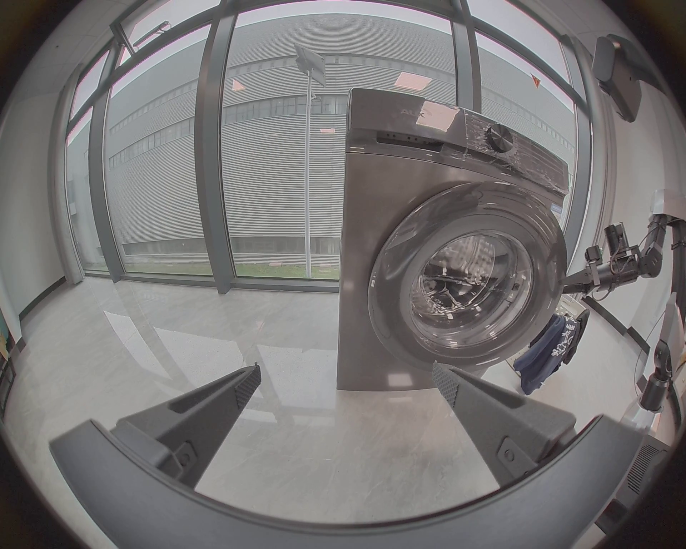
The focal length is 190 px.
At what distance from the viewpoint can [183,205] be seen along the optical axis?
0.986 metres

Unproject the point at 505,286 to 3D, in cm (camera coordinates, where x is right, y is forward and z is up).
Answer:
(43.7, 40.1, -3.2)

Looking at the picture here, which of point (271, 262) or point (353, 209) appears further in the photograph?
point (271, 262)

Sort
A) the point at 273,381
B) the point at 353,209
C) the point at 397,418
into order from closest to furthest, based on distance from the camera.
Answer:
the point at 353,209, the point at 397,418, the point at 273,381

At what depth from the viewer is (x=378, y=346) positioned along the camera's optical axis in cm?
48.6

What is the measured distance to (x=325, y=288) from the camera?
1.212m

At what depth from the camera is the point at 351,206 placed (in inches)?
12.93

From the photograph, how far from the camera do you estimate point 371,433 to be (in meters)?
0.473

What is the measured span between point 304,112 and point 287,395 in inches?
52.82

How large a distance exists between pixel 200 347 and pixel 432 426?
1021mm

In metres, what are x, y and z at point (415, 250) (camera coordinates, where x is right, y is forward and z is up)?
(0.138, 0.335, 0.046)

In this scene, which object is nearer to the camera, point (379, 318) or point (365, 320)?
point (379, 318)

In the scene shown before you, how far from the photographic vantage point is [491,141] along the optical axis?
0.798ft

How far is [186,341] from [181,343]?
0.030m

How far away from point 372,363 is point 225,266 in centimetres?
111.3

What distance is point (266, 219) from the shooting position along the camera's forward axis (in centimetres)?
107.8

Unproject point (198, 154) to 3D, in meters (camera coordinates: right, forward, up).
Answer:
(-0.790, 0.748, 0.659)

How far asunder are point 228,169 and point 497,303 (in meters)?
1.432

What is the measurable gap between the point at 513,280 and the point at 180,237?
5.983 feet

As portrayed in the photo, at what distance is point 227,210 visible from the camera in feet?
3.421

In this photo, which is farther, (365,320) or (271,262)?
(271,262)

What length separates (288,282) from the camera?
1.227 m

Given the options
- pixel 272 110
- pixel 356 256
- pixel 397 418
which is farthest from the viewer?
pixel 272 110
